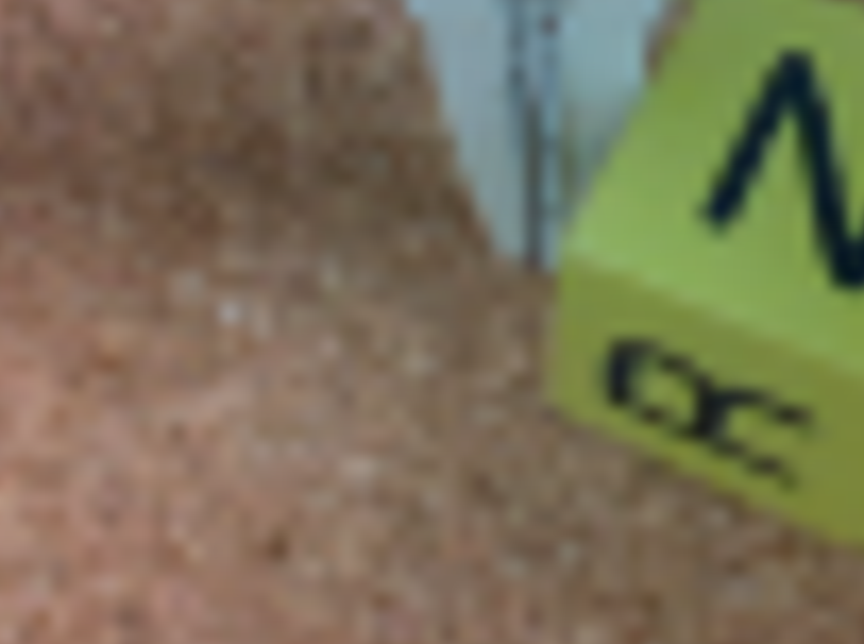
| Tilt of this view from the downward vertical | 27 degrees |
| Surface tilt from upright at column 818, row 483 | 2 degrees |
